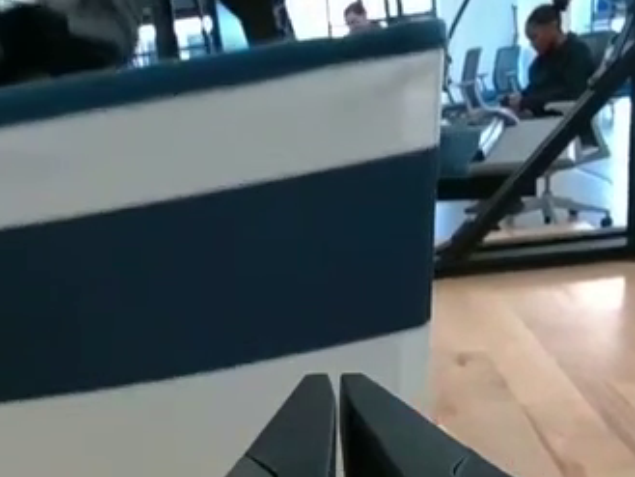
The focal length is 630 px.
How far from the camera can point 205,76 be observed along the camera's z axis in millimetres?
173

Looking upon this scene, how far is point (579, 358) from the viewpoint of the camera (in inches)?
20.92

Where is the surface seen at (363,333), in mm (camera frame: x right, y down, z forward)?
(15, 31, 205)

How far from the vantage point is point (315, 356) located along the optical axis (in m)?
0.204

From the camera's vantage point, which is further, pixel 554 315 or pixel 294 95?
pixel 554 315

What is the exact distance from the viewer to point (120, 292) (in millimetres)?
187

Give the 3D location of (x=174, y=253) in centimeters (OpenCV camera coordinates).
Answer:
(-4.3, 0.5, 18.6)

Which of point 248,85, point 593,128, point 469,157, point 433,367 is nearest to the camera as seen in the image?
point 248,85

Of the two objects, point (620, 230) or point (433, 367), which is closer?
point (433, 367)

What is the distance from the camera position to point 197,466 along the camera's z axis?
205mm

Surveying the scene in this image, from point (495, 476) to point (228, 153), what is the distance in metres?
0.131

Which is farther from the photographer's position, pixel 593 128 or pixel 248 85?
pixel 593 128

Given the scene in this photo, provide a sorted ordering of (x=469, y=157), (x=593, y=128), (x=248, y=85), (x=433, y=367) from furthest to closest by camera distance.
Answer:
1. (x=469, y=157)
2. (x=593, y=128)
3. (x=433, y=367)
4. (x=248, y=85)

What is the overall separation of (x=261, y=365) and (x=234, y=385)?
0.036 ft

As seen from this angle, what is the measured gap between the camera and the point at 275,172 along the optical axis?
185 mm

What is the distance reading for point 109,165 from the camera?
17.5cm

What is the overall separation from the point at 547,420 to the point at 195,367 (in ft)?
1.097

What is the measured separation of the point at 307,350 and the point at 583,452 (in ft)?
0.946

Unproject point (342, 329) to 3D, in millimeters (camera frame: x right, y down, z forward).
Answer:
(8, 30, 203)

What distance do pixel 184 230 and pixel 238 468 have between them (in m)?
0.123

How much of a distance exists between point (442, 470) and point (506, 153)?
3.636 ft

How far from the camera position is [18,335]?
0.186 metres

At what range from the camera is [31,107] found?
0.169 meters
